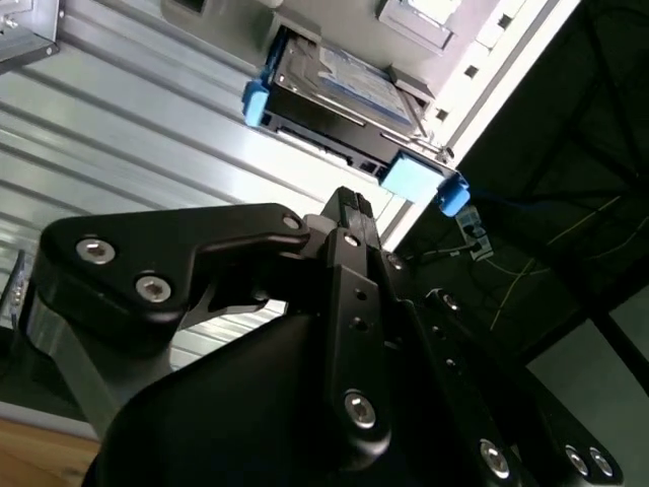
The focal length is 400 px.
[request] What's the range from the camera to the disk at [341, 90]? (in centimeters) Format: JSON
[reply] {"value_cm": 20.9}
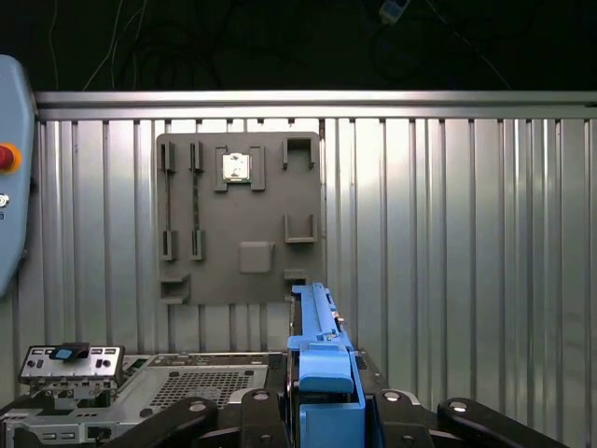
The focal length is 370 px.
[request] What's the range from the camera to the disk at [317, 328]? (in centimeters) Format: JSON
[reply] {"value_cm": 17.2}
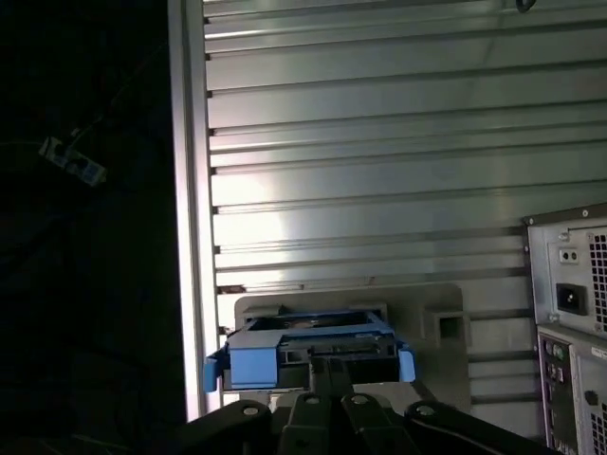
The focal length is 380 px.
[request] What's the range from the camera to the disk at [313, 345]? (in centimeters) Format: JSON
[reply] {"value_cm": 21.5}
